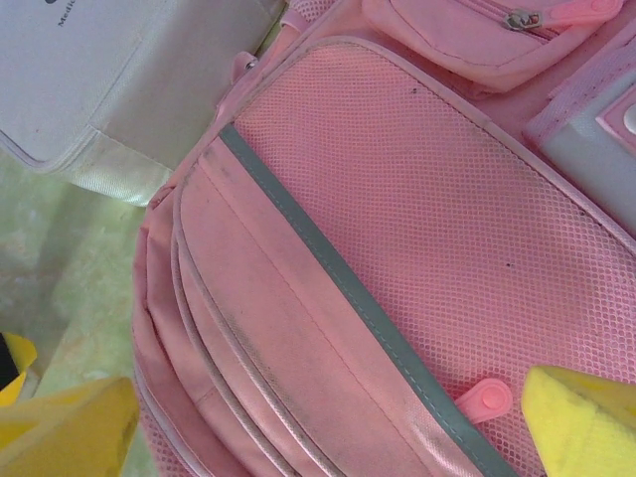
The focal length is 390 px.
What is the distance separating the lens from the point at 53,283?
37.7 cm

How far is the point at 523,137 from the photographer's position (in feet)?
0.548

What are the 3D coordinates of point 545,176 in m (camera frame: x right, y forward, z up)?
(0.091, 0.156, 0.026)

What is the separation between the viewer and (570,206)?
0.499ft

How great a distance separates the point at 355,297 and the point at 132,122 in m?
0.218

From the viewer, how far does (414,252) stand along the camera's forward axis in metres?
0.164

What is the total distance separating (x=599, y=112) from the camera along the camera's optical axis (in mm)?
157

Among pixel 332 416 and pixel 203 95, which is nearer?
pixel 332 416

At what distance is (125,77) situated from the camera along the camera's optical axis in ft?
0.863

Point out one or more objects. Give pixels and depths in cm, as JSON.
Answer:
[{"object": "white box", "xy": [130, 80], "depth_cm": 26.5}]

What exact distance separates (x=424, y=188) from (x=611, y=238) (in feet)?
0.240

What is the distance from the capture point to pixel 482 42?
18.5cm

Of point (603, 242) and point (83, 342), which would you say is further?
point (83, 342)

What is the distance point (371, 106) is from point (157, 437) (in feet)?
0.669

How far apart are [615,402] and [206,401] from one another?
180 mm

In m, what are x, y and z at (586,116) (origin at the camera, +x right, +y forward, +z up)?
(0.110, 0.158, 0.050)

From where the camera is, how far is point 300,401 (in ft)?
0.544

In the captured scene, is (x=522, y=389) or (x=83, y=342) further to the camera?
(x=83, y=342)
